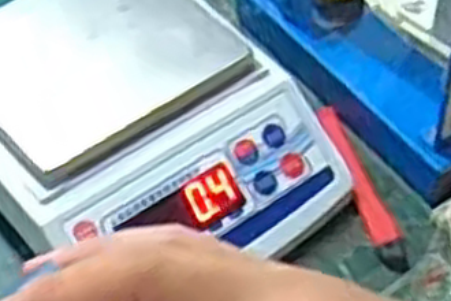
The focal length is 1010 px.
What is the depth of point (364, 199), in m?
0.600
